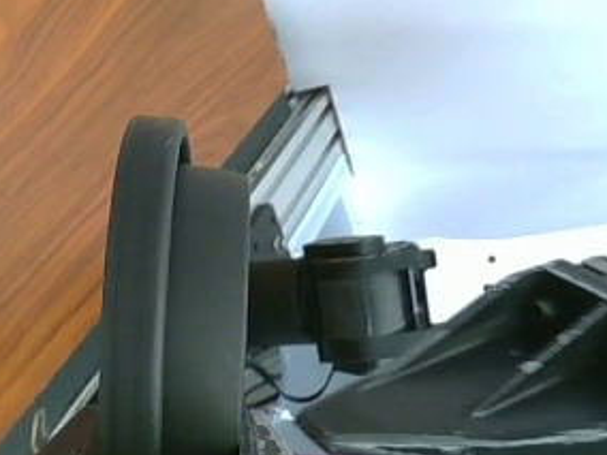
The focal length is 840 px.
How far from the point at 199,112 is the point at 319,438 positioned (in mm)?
459

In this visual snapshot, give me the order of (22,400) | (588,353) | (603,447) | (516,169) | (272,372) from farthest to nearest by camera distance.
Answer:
(516,169)
(272,372)
(22,400)
(588,353)
(603,447)

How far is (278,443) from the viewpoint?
0.119 metres

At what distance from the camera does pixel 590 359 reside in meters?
0.211

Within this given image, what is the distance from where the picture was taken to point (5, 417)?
0.400m

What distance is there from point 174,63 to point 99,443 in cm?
50.4

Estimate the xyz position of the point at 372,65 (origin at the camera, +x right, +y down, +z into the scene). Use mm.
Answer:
(63, -151, 802)

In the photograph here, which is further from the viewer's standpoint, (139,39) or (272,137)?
(272,137)

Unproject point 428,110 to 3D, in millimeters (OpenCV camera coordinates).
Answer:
(115, -109, 808)

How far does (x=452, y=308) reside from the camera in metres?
0.536

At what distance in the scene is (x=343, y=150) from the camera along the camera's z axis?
0.863 metres

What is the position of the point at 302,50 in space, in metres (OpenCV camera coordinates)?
(-0.003, -0.169, 0.812)

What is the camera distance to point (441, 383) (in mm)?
203

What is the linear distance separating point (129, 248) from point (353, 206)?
766 mm

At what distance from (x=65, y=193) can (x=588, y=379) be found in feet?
1.082

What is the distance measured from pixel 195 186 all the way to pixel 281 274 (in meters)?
0.441

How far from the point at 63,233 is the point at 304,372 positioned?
260 millimetres

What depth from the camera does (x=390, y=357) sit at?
0.536 m

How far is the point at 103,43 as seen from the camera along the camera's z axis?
0.513 m

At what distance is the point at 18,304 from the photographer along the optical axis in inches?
16.43

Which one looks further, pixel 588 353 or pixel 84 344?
pixel 84 344

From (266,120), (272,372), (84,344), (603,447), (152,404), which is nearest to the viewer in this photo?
(152,404)

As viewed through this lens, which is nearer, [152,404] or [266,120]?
[152,404]
